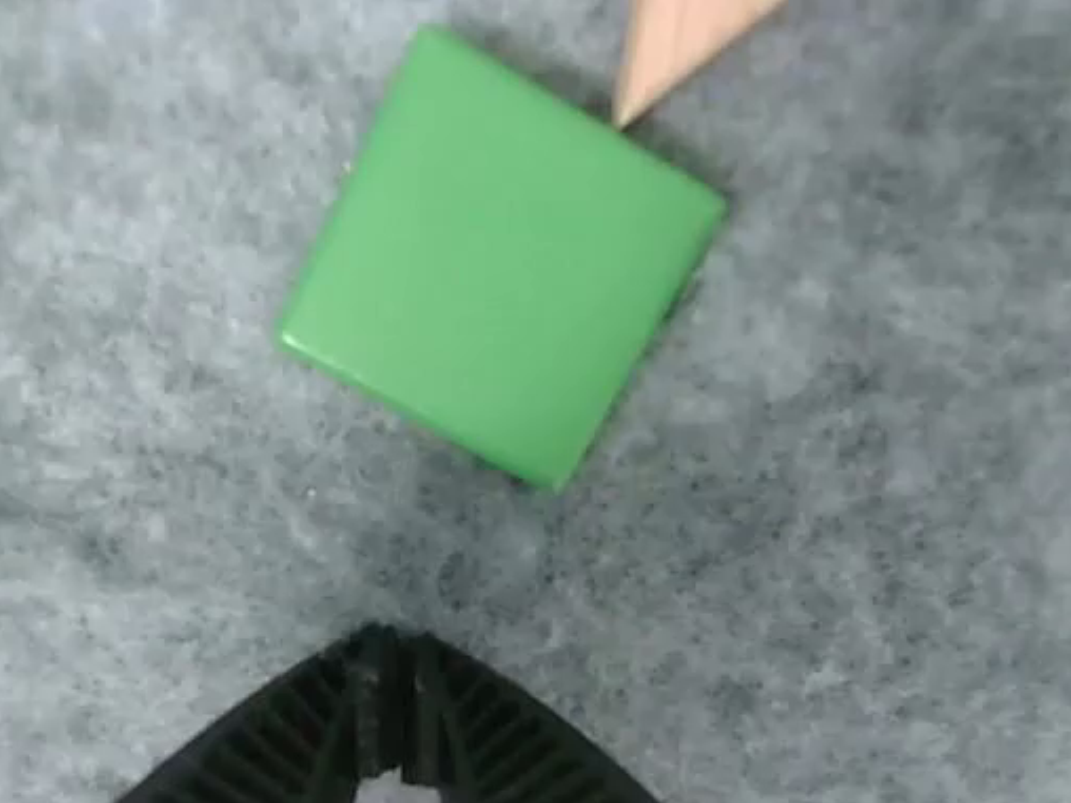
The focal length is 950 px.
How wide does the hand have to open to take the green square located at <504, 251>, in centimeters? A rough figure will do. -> 3 cm
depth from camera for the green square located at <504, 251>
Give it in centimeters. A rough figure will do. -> 10 cm
